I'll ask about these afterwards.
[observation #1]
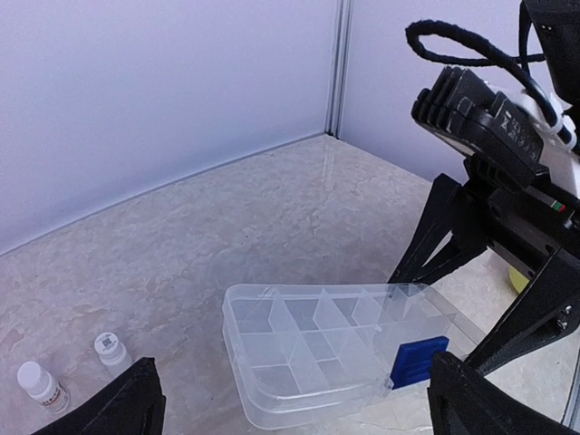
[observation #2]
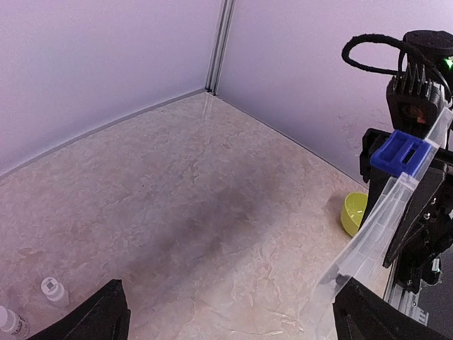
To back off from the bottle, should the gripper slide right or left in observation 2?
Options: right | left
right
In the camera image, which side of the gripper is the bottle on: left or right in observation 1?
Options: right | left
left
